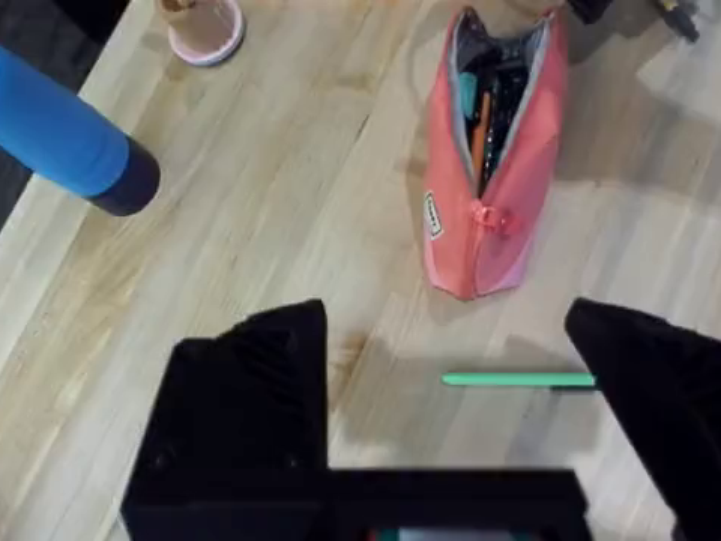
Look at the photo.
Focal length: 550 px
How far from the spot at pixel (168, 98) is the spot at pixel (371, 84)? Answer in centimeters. approx 21.5 cm
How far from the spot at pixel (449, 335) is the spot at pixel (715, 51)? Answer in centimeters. approx 33.0 cm
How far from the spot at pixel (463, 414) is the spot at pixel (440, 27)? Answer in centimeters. approx 35.8 cm
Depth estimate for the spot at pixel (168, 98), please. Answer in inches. Somewhere near 22.3 in.
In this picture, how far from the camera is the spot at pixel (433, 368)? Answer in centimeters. Estimated at 46.0 cm.
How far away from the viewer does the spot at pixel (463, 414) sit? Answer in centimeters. Its depth is about 44.8 cm.
